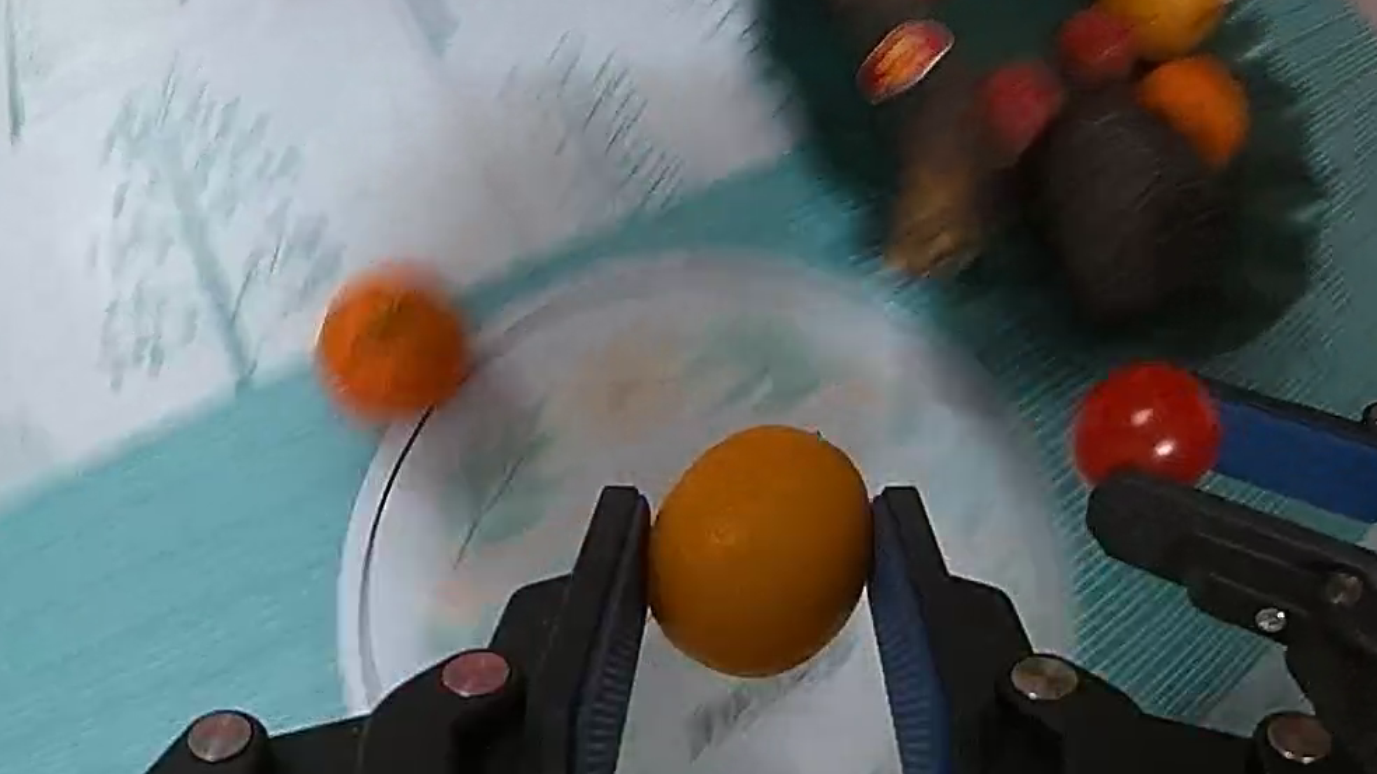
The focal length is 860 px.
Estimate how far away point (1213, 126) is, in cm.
27.4
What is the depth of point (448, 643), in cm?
19.5
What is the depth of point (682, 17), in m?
0.289
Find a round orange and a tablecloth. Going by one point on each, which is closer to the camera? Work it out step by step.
Round orange: pixel (757, 549), depth: about 10.6 cm
Tablecloth: pixel (51, 133), depth: about 22.4 cm
Depths: 10.6 < 22.4
Closer to the camera: round orange
